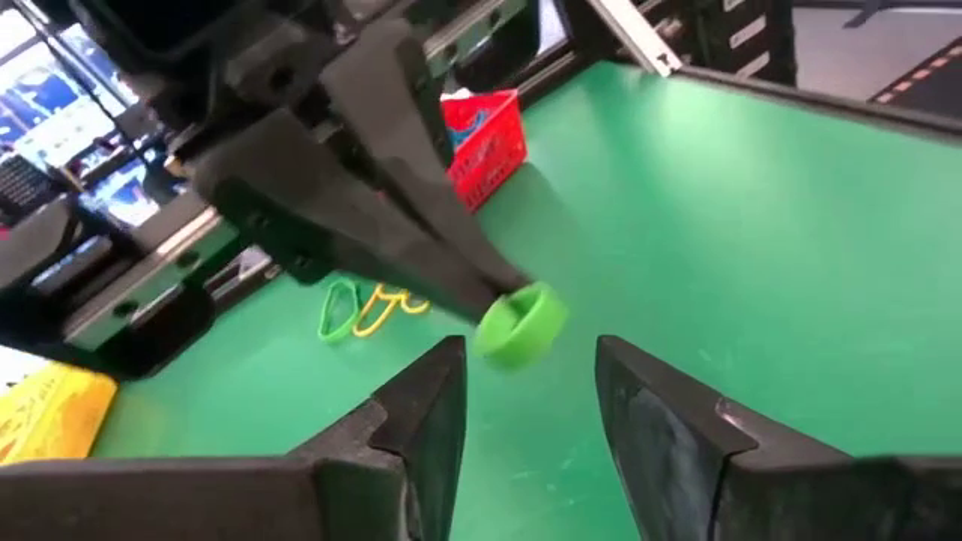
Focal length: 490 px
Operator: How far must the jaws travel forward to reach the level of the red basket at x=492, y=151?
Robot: 314 mm.
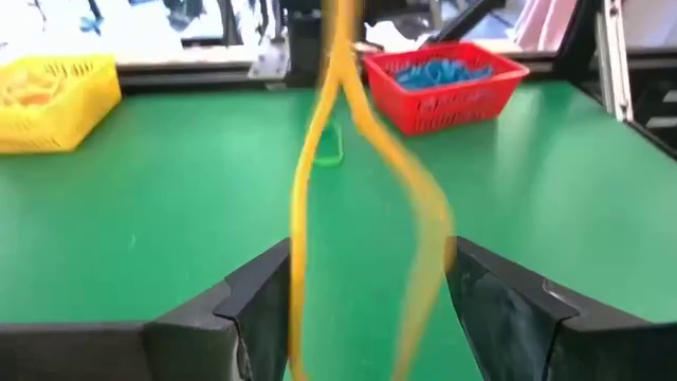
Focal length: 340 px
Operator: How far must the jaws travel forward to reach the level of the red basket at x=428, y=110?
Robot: 255 mm.
